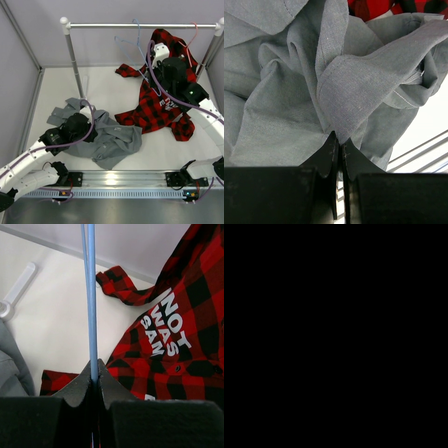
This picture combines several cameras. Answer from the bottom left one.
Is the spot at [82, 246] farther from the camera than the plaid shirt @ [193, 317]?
Yes
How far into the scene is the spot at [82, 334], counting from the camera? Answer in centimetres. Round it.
52 centimetres
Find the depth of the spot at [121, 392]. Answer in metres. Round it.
0.08 metres
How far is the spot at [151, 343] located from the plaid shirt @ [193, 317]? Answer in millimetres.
147 millimetres
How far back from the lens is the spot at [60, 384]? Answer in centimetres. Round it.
46 centimetres
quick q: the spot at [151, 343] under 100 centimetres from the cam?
Yes
